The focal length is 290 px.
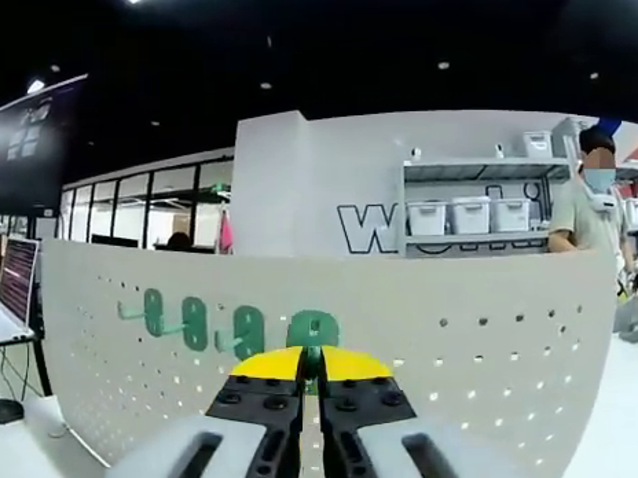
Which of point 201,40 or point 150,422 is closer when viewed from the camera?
point 150,422

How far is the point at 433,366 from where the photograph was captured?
0.529 ft

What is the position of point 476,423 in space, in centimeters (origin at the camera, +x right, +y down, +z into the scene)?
(10.7, 12.9, 14.8)

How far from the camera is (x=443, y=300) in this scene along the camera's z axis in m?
0.163

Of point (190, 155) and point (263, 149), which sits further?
point (190, 155)

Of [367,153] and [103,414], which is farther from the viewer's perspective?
[367,153]

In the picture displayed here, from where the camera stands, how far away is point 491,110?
240.8cm

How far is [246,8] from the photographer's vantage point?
1.634m

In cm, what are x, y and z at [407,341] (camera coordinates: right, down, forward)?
(5.5, 6.4, 16.7)

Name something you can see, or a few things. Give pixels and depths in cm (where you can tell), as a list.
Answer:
- white wall (319,183): 287.7 cm
- dark hanging screen (28,146)
- black ceiling (305,25): 183.1 cm
- pegboard (457,355): 15.7 cm
- green hook (312,331): 13.6 cm

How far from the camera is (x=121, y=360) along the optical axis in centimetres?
24.0

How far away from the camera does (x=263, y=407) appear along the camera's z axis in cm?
6.6

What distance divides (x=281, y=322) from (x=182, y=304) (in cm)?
8.9

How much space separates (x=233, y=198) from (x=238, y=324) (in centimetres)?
286.7

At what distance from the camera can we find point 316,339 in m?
0.133

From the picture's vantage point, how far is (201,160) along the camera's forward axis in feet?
12.964

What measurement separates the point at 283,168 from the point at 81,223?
4.869 m

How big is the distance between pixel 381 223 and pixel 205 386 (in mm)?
2581
